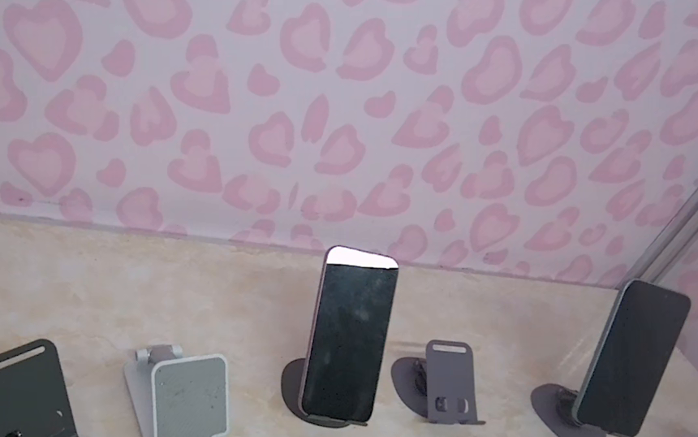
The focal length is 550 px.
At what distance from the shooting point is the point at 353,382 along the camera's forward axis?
0.49 metres

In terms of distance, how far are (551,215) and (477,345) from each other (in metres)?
0.25

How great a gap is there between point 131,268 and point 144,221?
0.10 metres

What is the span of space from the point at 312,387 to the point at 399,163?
13.66 inches

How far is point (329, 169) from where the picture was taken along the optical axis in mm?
719

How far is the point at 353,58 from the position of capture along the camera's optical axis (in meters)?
0.66

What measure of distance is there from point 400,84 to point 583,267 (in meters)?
0.45

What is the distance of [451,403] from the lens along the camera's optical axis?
0.57 metres

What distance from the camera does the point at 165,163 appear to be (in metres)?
0.65

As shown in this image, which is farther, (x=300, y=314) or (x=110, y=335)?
(x=300, y=314)

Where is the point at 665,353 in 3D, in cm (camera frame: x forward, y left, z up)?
(60.1, -31.2, -13.4)

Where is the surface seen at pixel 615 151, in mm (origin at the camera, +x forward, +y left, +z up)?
(833, -344, 72)

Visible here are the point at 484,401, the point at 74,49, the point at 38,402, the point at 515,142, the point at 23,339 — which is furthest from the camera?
the point at 515,142

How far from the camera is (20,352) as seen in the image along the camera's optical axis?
33.1 cm

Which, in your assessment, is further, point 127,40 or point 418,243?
point 418,243

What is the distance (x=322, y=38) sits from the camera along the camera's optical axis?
63.5 centimetres

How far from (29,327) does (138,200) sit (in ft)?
0.73

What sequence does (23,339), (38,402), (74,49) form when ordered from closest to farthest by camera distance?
(38,402) → (23,339) → (74,49)

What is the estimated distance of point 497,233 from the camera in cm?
85.3

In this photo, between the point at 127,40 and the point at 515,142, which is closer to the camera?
the point at 127,40

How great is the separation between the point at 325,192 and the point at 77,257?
1.049ft

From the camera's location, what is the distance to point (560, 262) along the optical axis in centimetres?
92.2

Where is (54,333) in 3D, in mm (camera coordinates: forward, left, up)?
(477, 283, -101)
